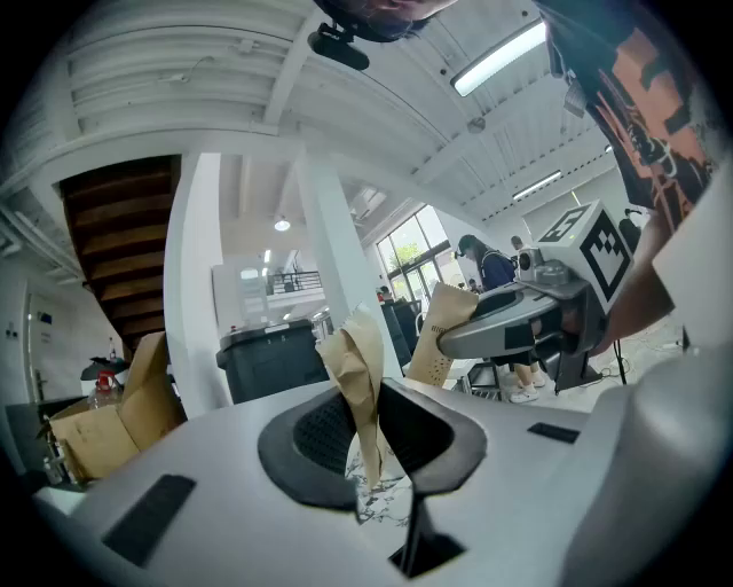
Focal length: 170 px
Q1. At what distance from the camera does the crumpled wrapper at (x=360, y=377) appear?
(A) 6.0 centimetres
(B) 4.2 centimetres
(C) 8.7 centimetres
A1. C

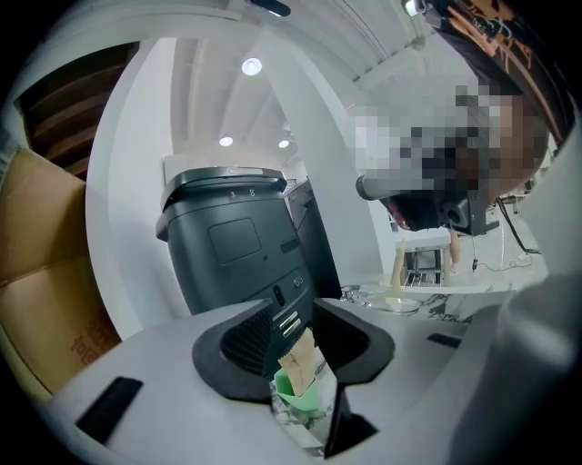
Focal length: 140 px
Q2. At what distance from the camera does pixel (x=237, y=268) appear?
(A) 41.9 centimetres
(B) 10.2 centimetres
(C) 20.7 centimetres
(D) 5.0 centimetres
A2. A

